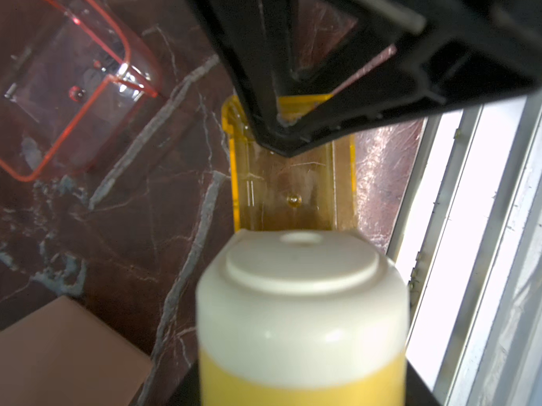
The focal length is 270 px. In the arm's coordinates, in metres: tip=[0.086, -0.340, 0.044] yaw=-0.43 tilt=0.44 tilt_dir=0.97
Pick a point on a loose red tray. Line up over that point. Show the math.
Loose red tray: pixel (32, 63)
Going straight down, the gripper lands at: (295, 290)
Gap right in the picture ≈ -0.115 m
Gap up in the picture ≈ 0.100 m
Picture right, in the arm's axes = (cos(yaw), sin(yaw)) = (cos(-0.43), sin(-0.43)) = (0.909, -0.417)
Picture up, in the arm's axes = (-sin(yaw), cos(yaw)) = (0.417, 0.909)
Move = gap right × picture right + gap up × picture up = -0.115 × (0.909, -0.417) + 0.100 × (0.417, 0.909) = (-0.063, 0.139) m
Target = tip + move = (0.086, -0.340) + (-0.063, 0.139) = (0.023, -0.201) m
Distance to move = √((-0.063)² + 0.139²) = 0.153 m
Lined up to begin with (within 0.02 m)? 0.153 ≥ 0.02, so no
